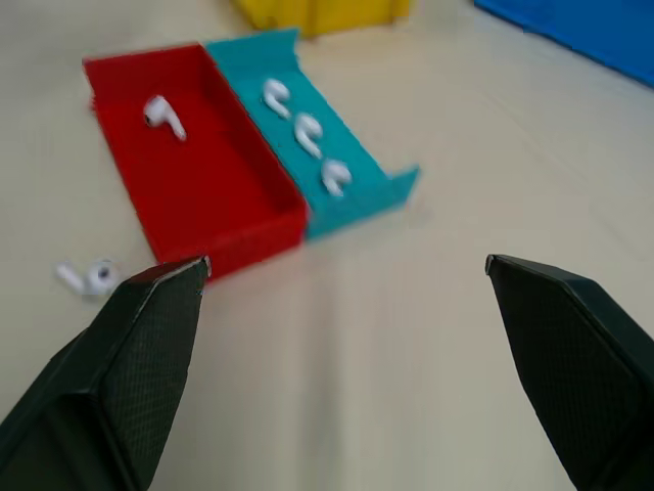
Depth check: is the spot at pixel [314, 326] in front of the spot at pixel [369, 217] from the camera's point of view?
Yep
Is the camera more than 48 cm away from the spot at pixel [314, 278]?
Nope
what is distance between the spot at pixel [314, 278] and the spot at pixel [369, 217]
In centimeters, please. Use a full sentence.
The vector from the spot at pixel [314, 278] to the spot at pixel [369, 217] has a length of 6 cm.
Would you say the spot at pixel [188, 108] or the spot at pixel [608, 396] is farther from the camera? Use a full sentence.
Of the pair the spot at pixel [188, 108] and the spot at pixel [608, 396], the one farther out is the spot at pixel [188, 108].
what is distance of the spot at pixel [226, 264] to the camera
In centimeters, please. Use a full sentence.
The distance from the camera to the spot at pixel [226, 264] is 21 cm.
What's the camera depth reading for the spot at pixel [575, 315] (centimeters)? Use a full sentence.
In camera coordinates, the spot at pixel [575, 315] has a depth of 7 cm.
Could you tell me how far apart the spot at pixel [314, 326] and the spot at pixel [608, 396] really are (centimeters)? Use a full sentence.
The distance separating the spot at pixel [314, 326] and the spot at pixel [608, 396] is roughly 16 cm.
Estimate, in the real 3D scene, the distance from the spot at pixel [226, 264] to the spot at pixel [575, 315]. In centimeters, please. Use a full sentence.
distance from the spot at pixel [226, 264] to the spot at pixel [575, 315] is roughly 17 cm
